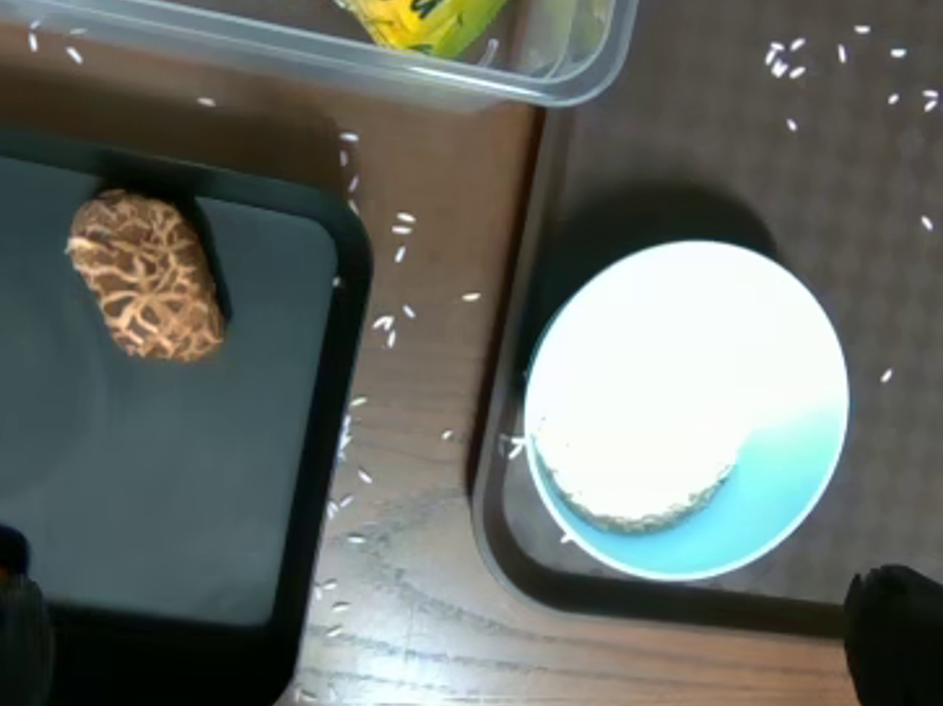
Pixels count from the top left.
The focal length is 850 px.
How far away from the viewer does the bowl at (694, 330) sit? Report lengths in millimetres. 321 mm
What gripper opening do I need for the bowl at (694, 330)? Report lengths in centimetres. 11.6 cm
